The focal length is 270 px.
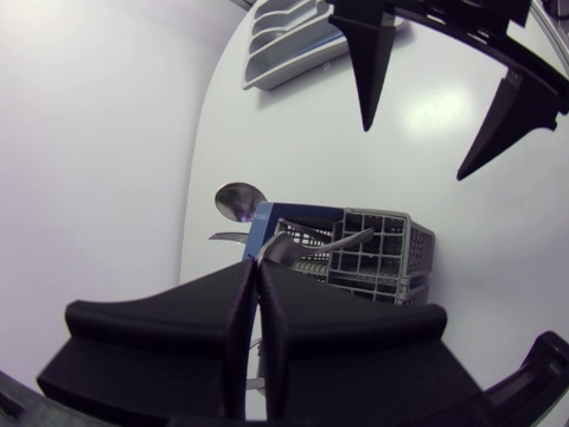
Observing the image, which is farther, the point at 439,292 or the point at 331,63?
the point at 331,63

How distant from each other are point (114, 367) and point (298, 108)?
0.50 metres

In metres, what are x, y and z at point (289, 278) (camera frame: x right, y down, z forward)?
(0.002, 0.020, 0.082)

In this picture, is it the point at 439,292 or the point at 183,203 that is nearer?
the point at 439,292

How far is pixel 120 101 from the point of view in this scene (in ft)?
2.00

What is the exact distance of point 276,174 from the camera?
491 millimetres

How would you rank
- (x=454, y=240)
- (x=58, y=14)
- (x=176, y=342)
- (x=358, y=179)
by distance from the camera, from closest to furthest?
(x=176, y=342), (x=454, y=240), (x=358, y=179), (x=58, y=14)

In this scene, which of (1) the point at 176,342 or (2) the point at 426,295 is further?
(2) the point at 426,295

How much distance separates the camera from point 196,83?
31.59 inches

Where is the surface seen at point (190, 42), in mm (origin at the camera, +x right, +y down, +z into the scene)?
(-329, -619, 785)

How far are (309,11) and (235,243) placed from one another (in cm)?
55.1

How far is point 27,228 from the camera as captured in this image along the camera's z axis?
1.369 feet

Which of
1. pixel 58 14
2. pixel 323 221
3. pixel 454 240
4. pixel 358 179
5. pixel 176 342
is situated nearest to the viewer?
pixel 176 342

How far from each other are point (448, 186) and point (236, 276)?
293 mm

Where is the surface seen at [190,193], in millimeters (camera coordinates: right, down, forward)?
(-268, -54, 731)

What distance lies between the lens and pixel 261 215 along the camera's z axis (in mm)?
183

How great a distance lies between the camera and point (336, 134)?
16.10 inches

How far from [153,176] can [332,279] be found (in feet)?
2.06

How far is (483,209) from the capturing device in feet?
0.80

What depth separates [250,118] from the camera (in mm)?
581

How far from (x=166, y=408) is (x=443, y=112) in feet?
1.23

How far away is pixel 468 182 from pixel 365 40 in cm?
22.8

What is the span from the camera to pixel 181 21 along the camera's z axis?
756 millimetres
